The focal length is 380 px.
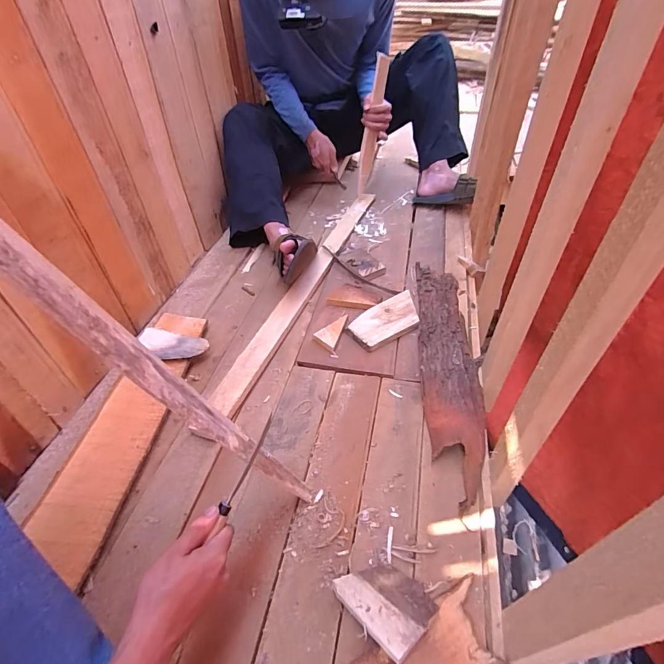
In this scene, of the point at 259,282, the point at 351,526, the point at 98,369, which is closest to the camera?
the point at 351,526

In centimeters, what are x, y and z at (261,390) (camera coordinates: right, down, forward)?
(-13.4, 11.2, 72.2)

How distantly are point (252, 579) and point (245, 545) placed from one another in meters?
0.044

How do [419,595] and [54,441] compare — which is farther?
[54,441]

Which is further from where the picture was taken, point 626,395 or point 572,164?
point 626,395

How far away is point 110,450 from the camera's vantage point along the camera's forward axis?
0.624m

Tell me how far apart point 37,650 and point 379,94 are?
1230mm

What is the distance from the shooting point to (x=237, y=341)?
0.813m

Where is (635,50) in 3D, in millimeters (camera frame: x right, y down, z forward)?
(299, -278, 374)

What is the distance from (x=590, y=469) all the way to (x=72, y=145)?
1244 millimetres

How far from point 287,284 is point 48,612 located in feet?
2.371

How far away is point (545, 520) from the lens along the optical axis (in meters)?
0.938

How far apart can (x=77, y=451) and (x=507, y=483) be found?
26.57 inches

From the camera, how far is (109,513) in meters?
0.557

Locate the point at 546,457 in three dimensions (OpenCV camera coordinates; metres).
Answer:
(0.549, 0.320, 0.972)

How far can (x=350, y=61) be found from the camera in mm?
1214

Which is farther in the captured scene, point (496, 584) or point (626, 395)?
point (626, 395)

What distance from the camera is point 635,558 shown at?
241 mm

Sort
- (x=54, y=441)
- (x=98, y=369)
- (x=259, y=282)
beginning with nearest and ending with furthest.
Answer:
(x=54, y=441)
(x=98, y=369)
(x=259, y=282)

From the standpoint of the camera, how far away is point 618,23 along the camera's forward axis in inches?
14.95

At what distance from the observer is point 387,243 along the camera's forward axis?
1071 mm

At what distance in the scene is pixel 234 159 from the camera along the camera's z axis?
1.097 meters

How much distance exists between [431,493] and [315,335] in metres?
0.371
